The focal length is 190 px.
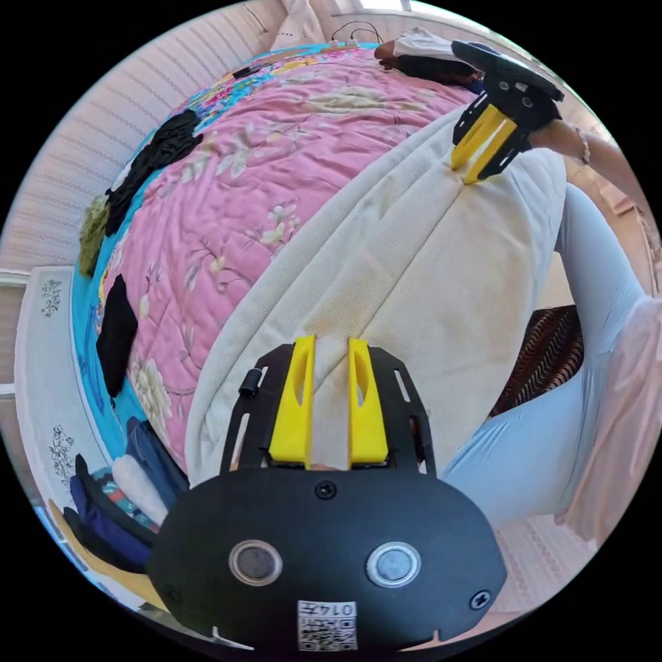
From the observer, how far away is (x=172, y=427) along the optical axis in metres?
0.249

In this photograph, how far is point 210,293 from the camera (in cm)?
23.1

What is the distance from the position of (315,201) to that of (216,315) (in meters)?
0.196

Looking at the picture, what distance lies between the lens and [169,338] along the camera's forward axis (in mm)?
257

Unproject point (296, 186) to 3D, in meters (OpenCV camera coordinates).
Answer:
(-0.054, -0.213, 0.222)

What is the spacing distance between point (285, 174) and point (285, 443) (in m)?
0.335

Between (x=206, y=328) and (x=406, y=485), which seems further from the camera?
(x=206, y=328)

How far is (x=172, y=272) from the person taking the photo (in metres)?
0.254

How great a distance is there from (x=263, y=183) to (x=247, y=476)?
0.348 meters

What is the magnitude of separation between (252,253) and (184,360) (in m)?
0.191

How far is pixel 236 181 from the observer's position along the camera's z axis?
0.244 metres

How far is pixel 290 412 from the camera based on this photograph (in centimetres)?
7.4

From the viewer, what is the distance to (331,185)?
213 mm

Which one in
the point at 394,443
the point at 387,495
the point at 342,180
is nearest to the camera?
the point at 387,495

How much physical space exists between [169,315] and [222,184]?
251 millimetres

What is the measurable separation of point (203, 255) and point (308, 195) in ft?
0.585

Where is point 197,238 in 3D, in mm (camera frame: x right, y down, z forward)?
(-222, -161, 244)

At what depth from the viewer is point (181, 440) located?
245 millimetres

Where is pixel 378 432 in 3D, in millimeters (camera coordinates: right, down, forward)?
(17, 36, 68)

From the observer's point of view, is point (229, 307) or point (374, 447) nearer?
point (374, 447)

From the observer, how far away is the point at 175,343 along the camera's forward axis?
0.253 m

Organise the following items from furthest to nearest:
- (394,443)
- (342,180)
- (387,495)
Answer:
1. (342,180)
2. (394,443)
3. (387,495)

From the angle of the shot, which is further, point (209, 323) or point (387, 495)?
point (209, 323)
